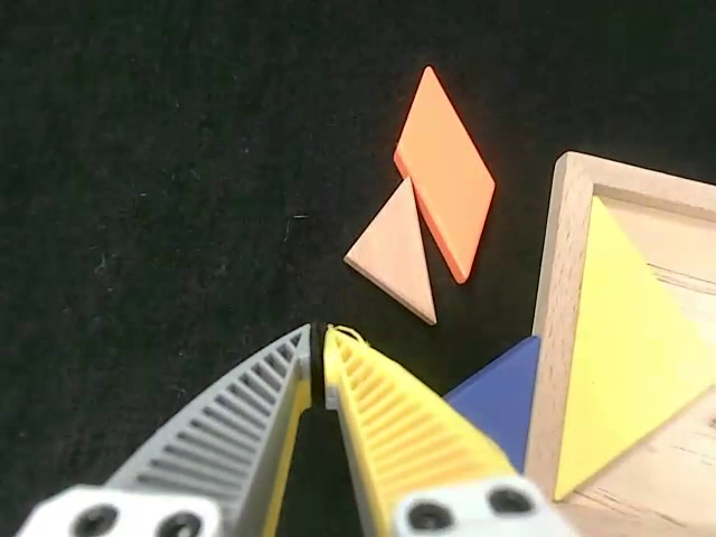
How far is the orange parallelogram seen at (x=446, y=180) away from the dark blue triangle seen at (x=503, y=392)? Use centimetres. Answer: 6.8 cm.
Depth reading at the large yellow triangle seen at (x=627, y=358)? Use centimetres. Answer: 15.6 cm.
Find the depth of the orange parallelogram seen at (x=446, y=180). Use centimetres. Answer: 16.6 cm.
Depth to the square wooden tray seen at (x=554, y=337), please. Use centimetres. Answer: 15.6 cm.
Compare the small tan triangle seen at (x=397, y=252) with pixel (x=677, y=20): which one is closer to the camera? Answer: The small tan triangle seen at (x=397, y=252).
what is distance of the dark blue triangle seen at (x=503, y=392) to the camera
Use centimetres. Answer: 15.0 cm.
